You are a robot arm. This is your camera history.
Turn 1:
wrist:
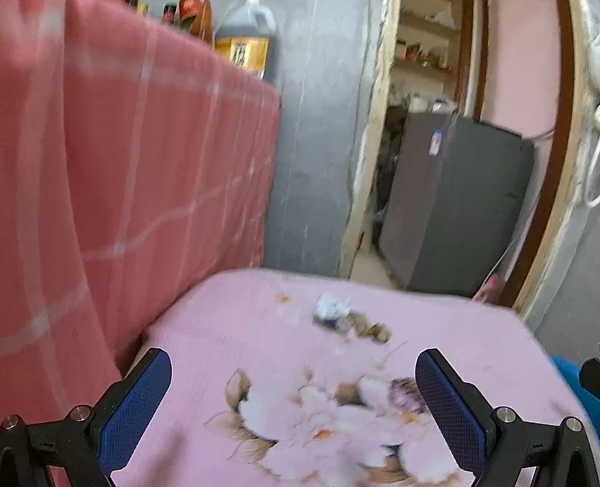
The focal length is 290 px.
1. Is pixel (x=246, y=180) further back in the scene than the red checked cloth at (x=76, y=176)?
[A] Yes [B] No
[A]
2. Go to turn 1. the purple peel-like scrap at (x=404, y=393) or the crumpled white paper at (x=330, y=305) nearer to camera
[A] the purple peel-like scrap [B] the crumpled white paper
[A]
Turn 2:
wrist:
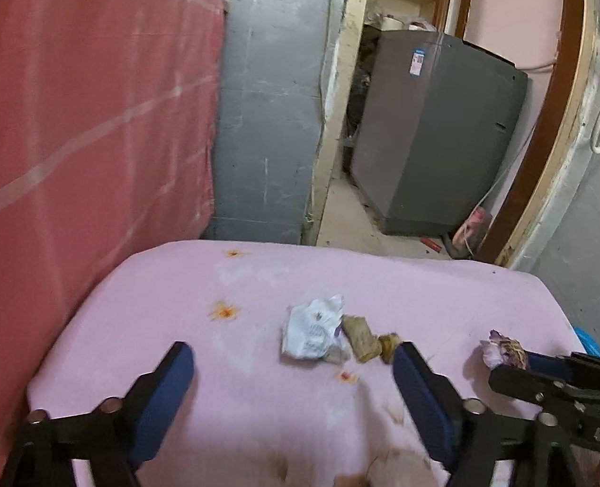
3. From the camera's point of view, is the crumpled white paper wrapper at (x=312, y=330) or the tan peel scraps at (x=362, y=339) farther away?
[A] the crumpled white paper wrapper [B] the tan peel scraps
[B]
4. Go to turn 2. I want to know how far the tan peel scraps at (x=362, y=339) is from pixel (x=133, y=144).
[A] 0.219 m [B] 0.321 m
[A]
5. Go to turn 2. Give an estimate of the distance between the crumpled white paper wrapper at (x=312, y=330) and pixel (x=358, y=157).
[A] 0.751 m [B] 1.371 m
[B]
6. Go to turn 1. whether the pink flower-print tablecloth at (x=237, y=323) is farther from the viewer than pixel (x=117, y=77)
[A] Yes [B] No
[A]
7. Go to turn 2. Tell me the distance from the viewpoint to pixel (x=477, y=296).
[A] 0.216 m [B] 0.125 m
[A]
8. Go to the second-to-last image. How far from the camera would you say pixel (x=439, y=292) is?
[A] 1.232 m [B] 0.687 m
[A]
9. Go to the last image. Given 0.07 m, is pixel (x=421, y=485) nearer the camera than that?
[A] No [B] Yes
[A]
